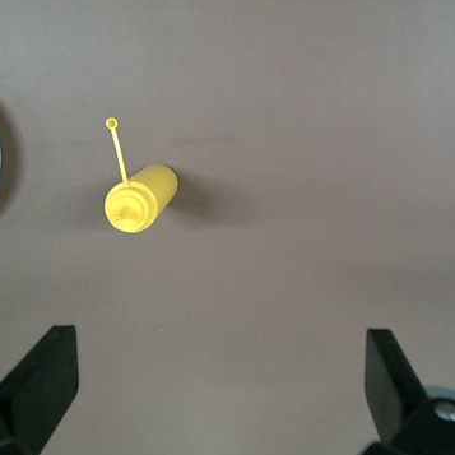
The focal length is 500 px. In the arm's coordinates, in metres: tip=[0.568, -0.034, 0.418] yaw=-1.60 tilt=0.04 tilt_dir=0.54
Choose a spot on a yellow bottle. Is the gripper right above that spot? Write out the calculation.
Yellow bottle: at (137, 199)
Going straight down, the gripper lands at: (253, 181)
Offset right in the picture ≈ -0.100 m
Offset up in the picture ≈ 0.004 m
Picture right, in the arm's axes = (cos(yaw), sin(yaw)) = (cos(-1.60), sin(-1.60)) = (-0.029, -1.000)
Picture up, in the arm's axes = (-sin(yaw), cos(yaw)) = (1.000, -0.029)
Move = offset right · picture right + offset up · picture up = -0.100 · (-0.029, -1.000) + 0.004 · (1.000, -0.029) = (0.007, 0.100) m
Goal = tip + move = (0.568, -0.034) + (0.007, 0.100) = (0.575, 0.066) m
Distance to move = √(0.007² + 0.100²) = 0.100 m
Lined up (within 0.02 m)? 0.100 ≥ 0.02, so no
